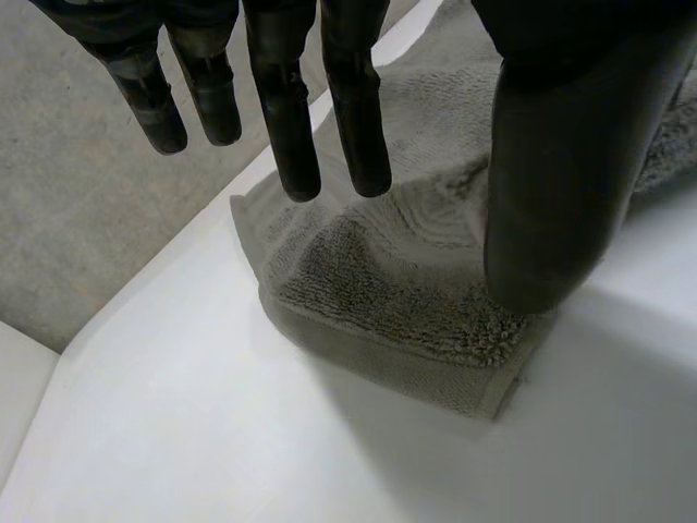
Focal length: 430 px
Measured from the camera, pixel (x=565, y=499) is 0.10 m away.
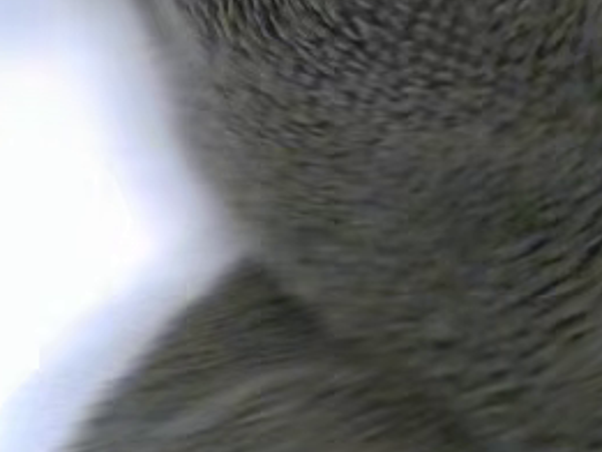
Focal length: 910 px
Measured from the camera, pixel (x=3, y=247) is 0.21 m away.
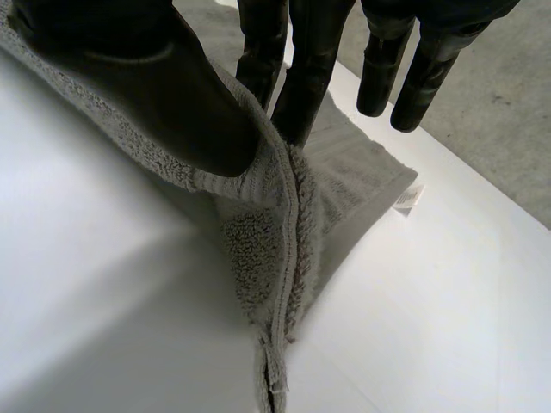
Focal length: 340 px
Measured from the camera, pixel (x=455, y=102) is 0.58 m away.
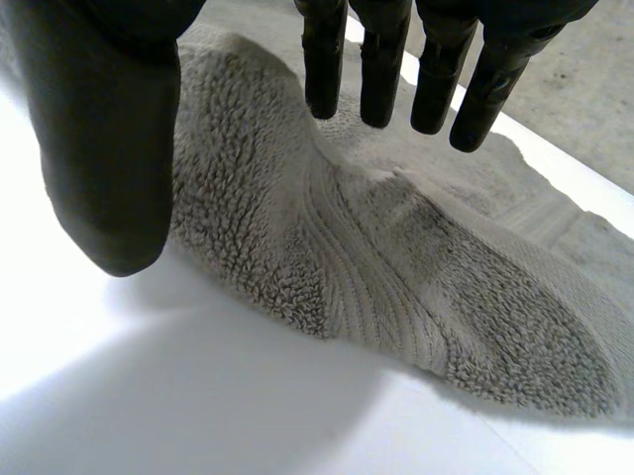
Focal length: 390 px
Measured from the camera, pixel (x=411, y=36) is 0.64 m away.
